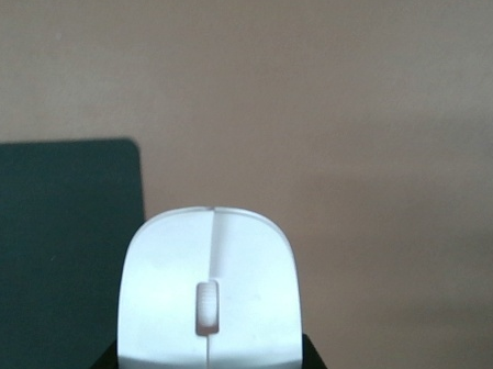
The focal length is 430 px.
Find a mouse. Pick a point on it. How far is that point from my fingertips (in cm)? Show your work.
Where the fingertips would meet: at (213, 365), depth ≈ 16.4 cm
Mouse: at (211, 339), depth ≈ 12.7 cm
Forward = object depth - fingertip depth = 12.7 - 16.4 = -3.7 cm
Right of the fingertips ≈ 0.2 cm
Down from the fingertips ≈ -2.2 cm
Total distance = √(forward² + right² + down²) = √((-3.7)² + 0.2² + (-2.2)²) = 4.3 cm
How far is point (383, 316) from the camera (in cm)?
33.6
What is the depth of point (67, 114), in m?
0.327
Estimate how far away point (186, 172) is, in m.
0.328
